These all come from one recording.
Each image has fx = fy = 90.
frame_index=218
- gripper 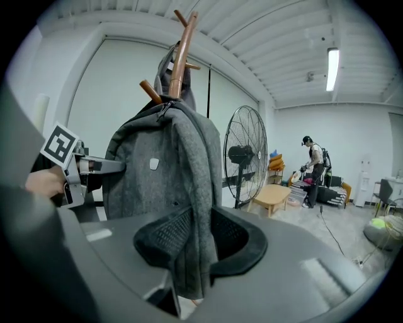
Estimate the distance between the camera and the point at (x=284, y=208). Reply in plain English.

It's about 1.51 meters away.

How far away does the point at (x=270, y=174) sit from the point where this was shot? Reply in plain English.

Roughly 2.63 meters from the viewpoint.

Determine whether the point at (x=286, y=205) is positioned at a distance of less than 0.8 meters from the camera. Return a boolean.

false

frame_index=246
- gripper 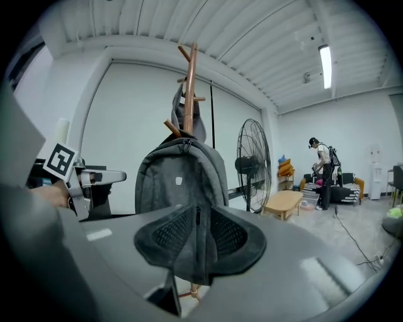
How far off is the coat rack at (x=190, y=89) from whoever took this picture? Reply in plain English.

It's roughly 0.32 meters from the lens.

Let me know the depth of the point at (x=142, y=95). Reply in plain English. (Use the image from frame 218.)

0.85 meters.

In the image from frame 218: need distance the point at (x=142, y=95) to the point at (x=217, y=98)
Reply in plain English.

About 1.13 meters.

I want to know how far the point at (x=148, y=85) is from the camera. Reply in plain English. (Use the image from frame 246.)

Close to 1.02 meters.

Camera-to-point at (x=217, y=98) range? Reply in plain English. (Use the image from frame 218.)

Close to 1.42 meters.

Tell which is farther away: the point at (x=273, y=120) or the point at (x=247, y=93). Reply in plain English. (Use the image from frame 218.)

My answer is the point at (x=273, y=120).

